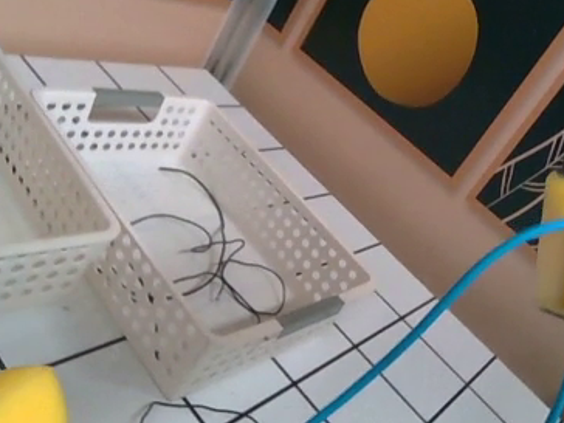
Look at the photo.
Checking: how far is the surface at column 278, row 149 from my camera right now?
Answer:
Roughly 870 millimeters from the viewpoint.
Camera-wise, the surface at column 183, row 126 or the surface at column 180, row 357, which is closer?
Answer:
I'd say the surface at column 180, row 357.
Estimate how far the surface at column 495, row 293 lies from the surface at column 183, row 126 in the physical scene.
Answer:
About 446 millimeters, straight-line.
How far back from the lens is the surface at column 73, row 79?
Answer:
About 753 millimeters.
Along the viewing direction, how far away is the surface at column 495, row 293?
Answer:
Depth: 784 millimeters.
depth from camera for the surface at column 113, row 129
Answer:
The surface at column 113, row 129 sits about 627 millimeters away.
